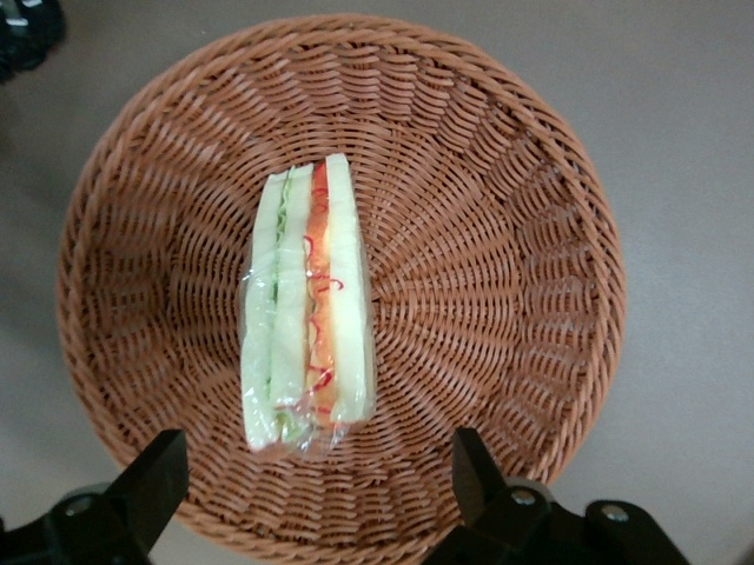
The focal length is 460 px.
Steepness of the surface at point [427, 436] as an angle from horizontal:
5°
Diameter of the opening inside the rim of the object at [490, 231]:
11 inches
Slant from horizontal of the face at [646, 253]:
0°
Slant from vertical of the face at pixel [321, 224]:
46°
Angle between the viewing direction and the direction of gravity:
6°
